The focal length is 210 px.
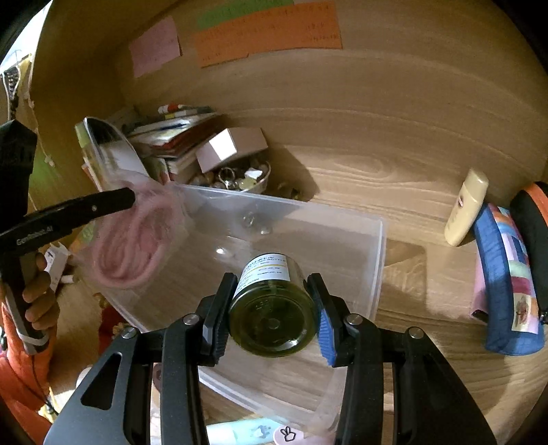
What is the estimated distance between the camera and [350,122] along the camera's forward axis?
218mm

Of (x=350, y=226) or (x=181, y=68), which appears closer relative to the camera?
(x=350, y=226)

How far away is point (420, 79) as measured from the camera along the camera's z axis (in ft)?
0.458

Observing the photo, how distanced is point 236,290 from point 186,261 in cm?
16.8

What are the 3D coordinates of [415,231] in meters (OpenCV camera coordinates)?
(0.189, 0.006, 0.229)

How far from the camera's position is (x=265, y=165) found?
0.925 feet

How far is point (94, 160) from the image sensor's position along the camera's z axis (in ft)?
0.823

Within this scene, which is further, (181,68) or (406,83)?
(181,68)

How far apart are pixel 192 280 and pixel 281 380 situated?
142mm

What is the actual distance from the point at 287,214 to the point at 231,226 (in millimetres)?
95

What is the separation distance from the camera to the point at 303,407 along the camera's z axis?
4.75 inches

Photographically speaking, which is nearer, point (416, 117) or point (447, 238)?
point (416, 117)

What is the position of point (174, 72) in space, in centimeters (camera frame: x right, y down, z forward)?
(-16.1, -25.8, 25.4)

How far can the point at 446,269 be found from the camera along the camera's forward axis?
7.07 inches

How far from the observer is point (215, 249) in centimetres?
25.3

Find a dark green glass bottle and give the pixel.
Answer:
[272,308]

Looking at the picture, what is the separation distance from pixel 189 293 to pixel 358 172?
0.255m

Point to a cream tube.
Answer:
(465, 208)

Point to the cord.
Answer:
(133, 246)

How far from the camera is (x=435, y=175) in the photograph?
0.663 feet
